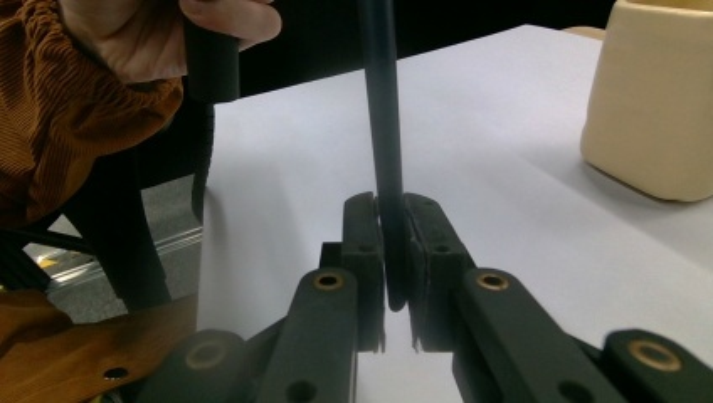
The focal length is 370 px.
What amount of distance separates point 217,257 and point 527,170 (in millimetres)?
239

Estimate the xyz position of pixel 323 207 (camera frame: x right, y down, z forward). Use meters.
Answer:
(-0.025, 0.006, 0.286)

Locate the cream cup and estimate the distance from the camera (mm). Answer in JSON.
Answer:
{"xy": [651, 101], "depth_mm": 205}

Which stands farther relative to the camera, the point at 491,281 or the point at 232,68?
the point at 232,68

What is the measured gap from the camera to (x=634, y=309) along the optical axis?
178mm

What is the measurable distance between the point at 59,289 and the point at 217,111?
4.132 feet

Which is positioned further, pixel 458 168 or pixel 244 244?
pixel 458 168

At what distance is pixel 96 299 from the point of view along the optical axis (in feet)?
4.04

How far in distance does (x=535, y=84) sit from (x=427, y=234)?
385mm

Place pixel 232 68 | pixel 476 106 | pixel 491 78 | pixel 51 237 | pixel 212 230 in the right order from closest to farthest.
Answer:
pixel 232 68 → pixel 212 230 → pixel 476 106 → pixel 491 78 → pixel 51 237

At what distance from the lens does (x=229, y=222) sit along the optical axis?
291 mm

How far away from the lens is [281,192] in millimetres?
312

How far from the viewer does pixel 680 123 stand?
0.20 m

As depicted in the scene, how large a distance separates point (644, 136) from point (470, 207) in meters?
0.11

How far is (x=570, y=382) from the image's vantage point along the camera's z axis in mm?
45

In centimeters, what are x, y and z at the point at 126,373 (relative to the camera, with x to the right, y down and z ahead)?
(-16.0, 12.2, 25.4)

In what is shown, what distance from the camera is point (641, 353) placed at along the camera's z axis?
5.2 cm

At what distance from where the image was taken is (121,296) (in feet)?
1.58
